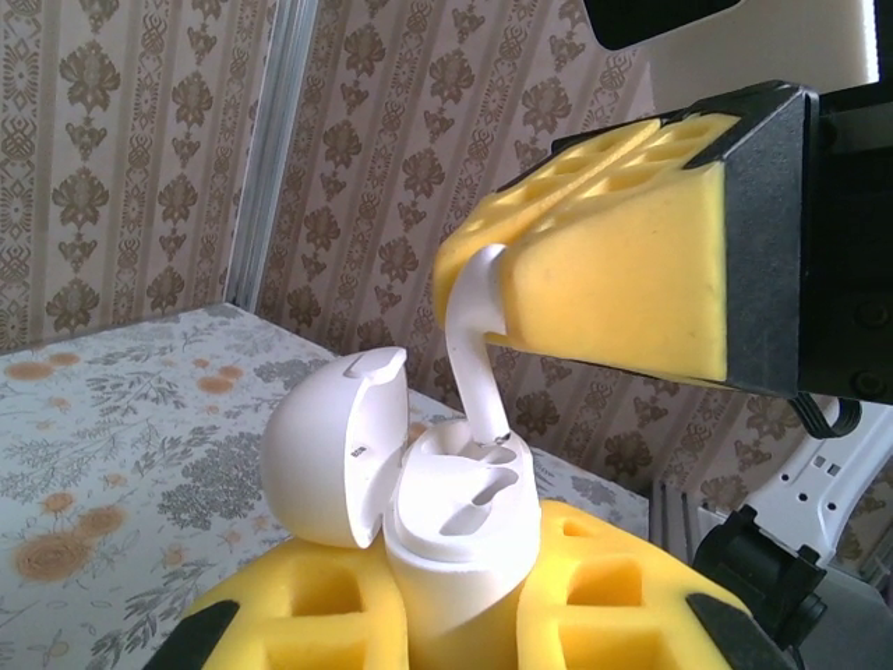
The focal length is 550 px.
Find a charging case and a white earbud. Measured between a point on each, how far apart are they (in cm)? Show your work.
Charging case: pixel (454, 538), depth ≈ 6.5 cm
White earbud: pixel (472, 342), depth ≈ 8.9 cm
Gap in the image plane ≈ 2.3 cm
Depth gap = 8.9 − 6.5 = 2.4 cm
Straight-line distance = √(gap in the image plane² + depth gap²) = √(2.3² + 2.4²) = 3.3 cm
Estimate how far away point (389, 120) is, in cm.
79.5
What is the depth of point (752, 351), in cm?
9.0
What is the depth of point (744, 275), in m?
0.086
